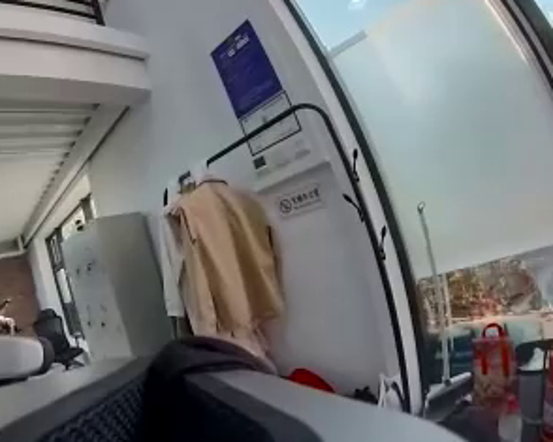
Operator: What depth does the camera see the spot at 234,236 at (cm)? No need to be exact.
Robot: Roughly 139 cm.
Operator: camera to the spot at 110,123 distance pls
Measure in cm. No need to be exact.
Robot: Estimated at 211 cm.
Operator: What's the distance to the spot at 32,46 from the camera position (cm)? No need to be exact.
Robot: The camera is 113 cm from the spot at 32,46.
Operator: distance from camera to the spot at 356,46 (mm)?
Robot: It's 1472 mm away.
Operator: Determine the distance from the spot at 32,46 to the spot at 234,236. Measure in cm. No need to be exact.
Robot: Roughly 170 cm.
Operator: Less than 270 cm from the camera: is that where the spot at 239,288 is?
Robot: yes
